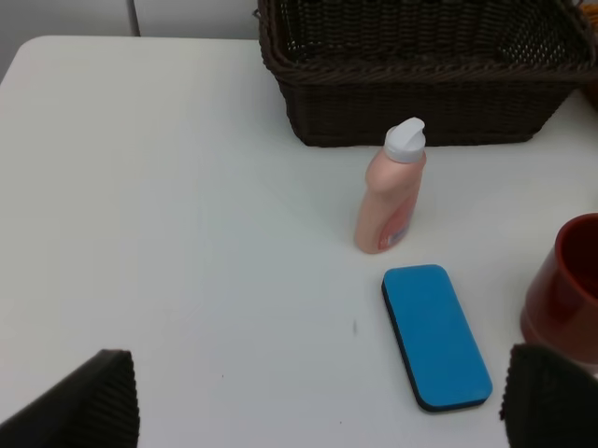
Less than 1000 mm from the camera: is that where pixel <143, 318> is?
yes
How much distance separates the camera from pixel <7, 154>?
Depth: 520 mm.
Less than 300 mm between the lens and the blue rectangular eraser at <436, 334>?
no
